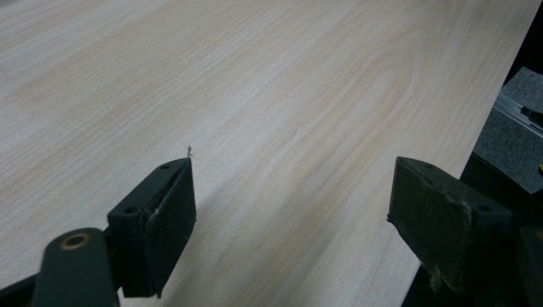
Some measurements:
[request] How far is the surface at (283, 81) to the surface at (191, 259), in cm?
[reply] 10.1
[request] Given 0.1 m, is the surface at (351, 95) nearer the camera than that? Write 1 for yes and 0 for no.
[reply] 0
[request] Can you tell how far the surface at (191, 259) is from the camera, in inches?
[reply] 4.3
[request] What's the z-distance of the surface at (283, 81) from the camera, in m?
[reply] 0.155
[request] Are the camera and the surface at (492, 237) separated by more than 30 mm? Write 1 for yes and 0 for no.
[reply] 1
